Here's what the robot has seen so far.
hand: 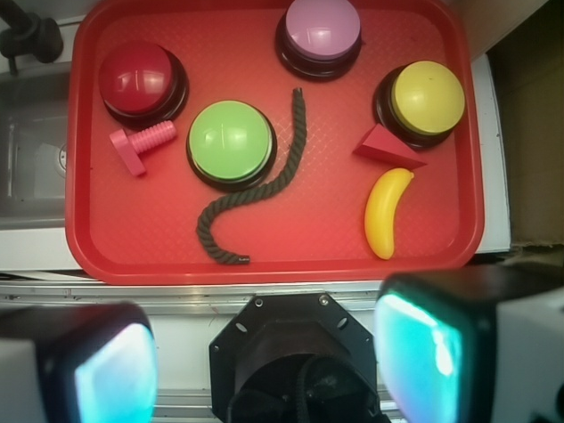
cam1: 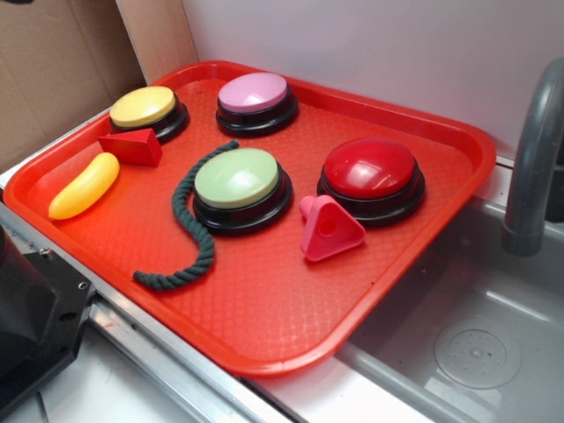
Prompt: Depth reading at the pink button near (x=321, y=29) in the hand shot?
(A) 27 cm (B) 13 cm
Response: (A)

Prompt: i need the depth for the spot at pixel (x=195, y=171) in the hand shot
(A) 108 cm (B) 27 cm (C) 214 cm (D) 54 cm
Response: (B)

